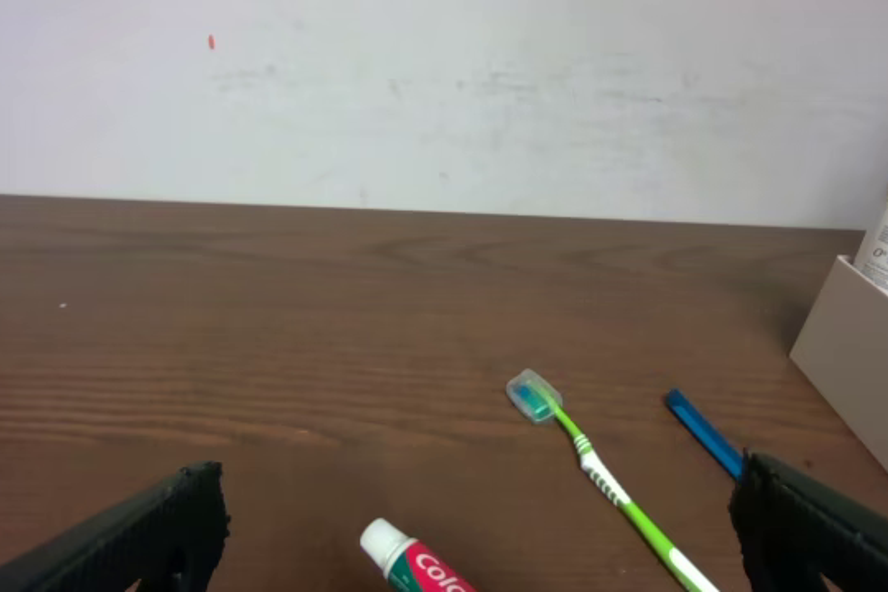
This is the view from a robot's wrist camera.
Need the vertical delta between the gripper's pointing axis and the red-and-teal toothpaste tube @ (397, 548) in end-effector coordinates. (in centimetres)
13.5 cm down

How far forward until the jaws are level with the toothbrush @ (536, 397)? (in centimetres)
21.3 cm

Estimate how much forward motion is left before the fingertips draw even with the red-and-teal toothpaste tube @ (397, 548). (in centimetres)
9.5 cm

left/right distance from the fingertips to the red-and-teal toothpaste tube @ (397, 548)
(in centimetres)
3.2 cm left

Give the horizontal offset in the image from the fingertips to the toothbrush @ (536, 397). (in centimetres)
4.4 cm right

